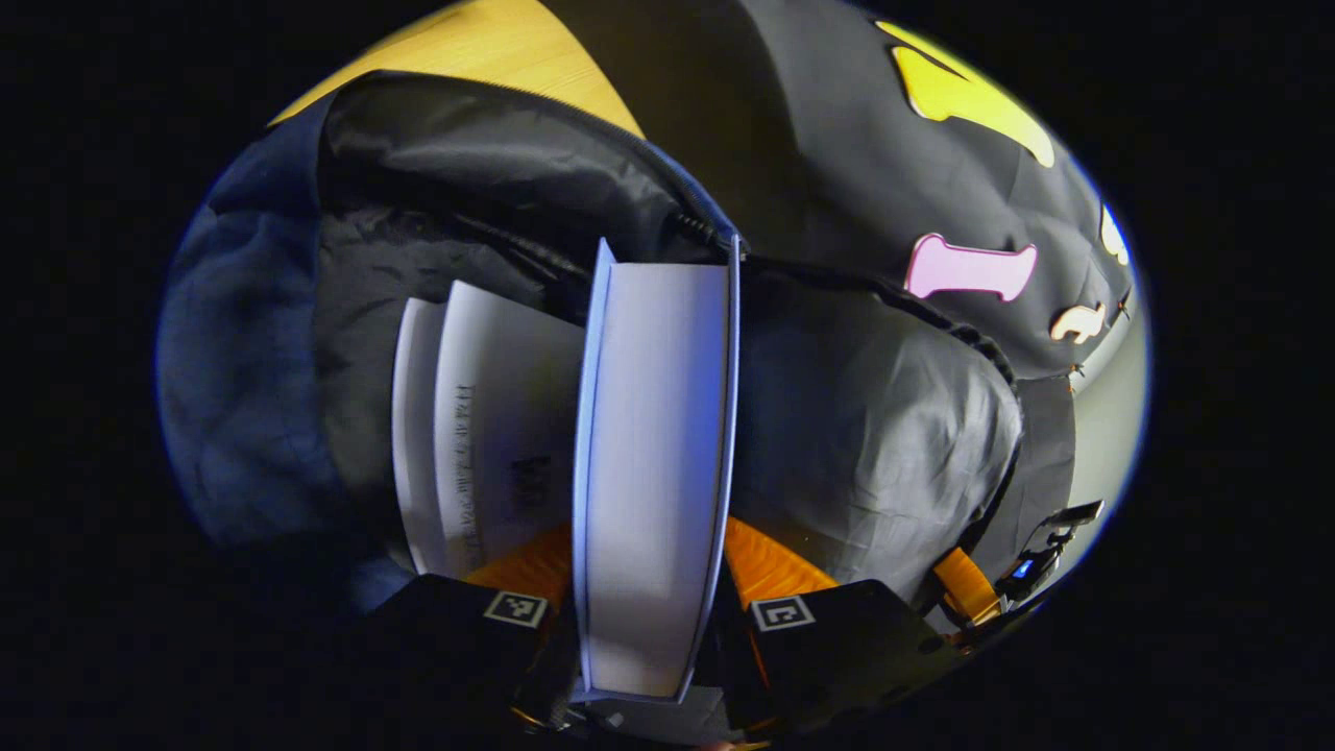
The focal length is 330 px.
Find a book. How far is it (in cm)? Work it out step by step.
Position in the image: (660, 335)
Edges: (574, 466), (731, 474)
Span in the image = √((731 - 574)² + (474 - 466)²) = 157 px
Real span ≈ 4.6 cm
Depth = focal length · real span / span in the image = 330 · 4.6 / 157 = 9.7 cm
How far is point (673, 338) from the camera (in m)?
0.100
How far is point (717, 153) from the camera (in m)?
0.304
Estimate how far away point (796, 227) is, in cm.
36.2
